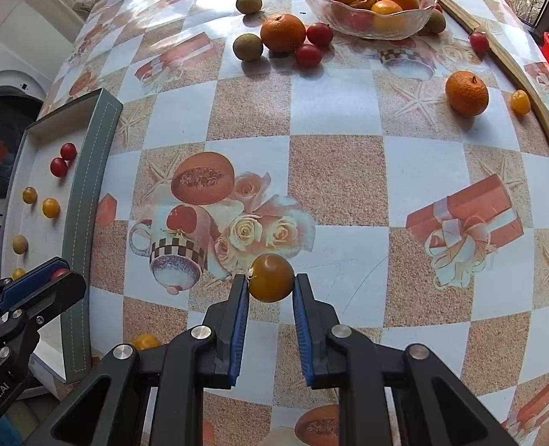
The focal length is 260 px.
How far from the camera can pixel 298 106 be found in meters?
0.179

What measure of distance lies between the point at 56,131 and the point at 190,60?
0.223 m

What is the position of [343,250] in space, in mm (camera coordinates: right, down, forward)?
(43, 17, 156)

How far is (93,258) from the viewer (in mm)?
198

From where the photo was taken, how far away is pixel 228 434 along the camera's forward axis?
0.144m

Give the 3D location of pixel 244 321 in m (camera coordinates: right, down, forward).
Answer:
(-0.011, 0.038, 0.094)

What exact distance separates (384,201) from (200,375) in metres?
0.142

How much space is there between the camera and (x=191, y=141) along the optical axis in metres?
0.193

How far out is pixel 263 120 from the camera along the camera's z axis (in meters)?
0.183

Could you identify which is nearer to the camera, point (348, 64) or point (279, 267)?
point (279, 267)

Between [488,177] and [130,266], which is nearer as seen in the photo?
[488,177]

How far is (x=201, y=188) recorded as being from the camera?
0.184 metres

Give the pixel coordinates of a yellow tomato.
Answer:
(520, 102)

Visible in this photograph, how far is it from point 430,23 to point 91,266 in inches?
15.50

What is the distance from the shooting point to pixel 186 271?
175 millimetres

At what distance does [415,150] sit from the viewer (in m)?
0.156

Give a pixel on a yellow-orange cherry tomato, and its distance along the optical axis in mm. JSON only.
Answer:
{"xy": [271, 278], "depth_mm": 111}

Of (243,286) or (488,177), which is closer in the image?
(243,286)

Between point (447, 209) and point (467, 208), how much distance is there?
18 millimetres
